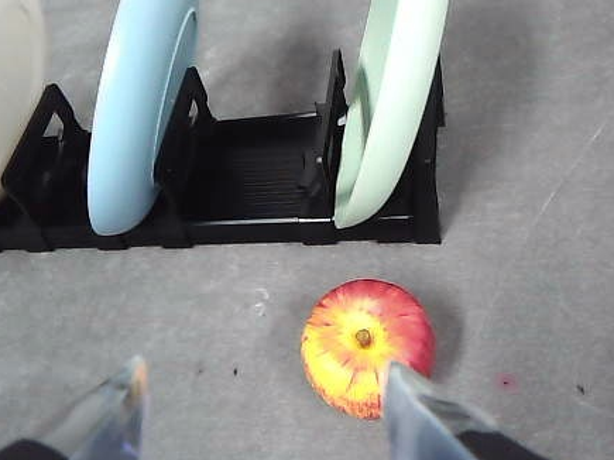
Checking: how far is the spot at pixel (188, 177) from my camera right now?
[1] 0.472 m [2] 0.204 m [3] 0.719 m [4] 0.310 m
[1]

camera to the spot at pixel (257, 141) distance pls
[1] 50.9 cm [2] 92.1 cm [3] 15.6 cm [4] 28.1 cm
[1]

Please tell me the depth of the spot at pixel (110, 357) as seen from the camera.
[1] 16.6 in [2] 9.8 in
[1]

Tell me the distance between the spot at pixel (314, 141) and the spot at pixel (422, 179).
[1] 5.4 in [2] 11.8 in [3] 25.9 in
[1]

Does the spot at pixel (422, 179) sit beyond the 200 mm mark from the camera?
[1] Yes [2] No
[1]

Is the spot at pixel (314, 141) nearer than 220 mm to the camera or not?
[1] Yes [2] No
[2]

